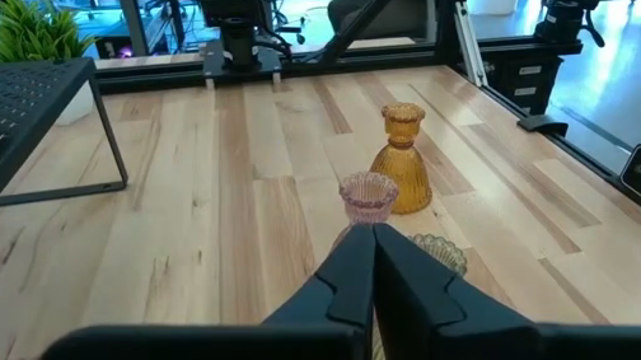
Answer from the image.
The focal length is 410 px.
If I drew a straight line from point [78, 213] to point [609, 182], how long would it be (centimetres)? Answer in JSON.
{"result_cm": 55.8}
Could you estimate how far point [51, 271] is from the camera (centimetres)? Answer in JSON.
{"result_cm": 35.2}
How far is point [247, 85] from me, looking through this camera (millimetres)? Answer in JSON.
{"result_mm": 703}
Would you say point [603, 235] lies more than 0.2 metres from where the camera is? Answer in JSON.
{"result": true}
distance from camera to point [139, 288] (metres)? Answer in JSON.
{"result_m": 0.334}
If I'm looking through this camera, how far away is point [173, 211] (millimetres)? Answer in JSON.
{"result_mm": 416}
